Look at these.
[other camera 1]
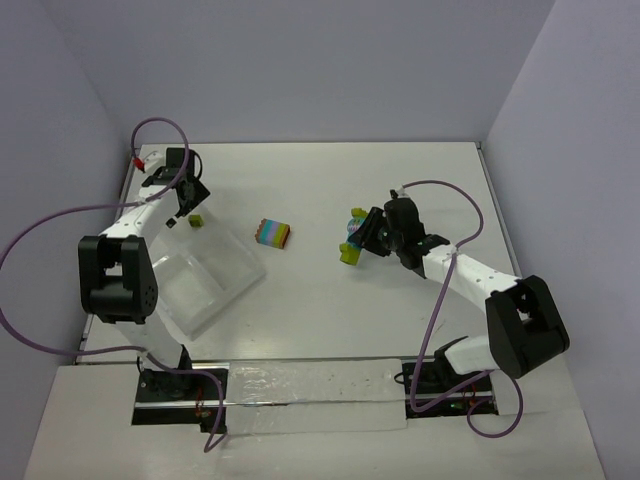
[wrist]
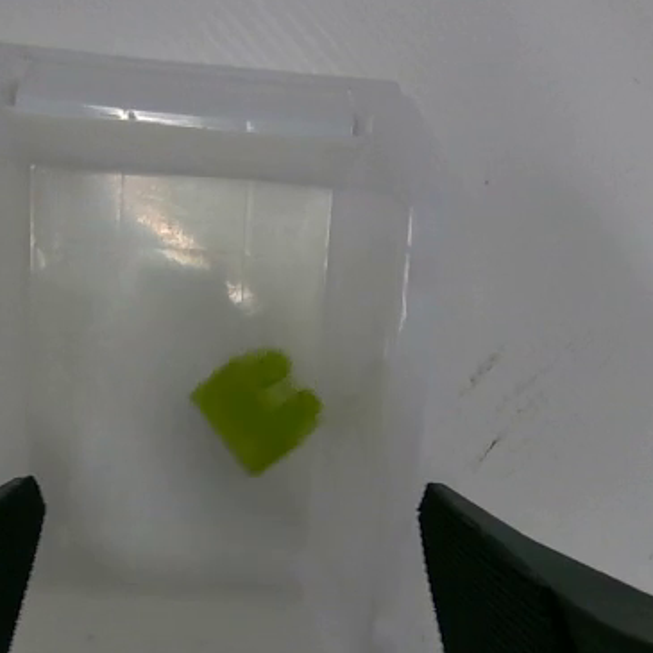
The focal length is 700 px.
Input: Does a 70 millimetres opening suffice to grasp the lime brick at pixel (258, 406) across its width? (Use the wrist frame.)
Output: Yes
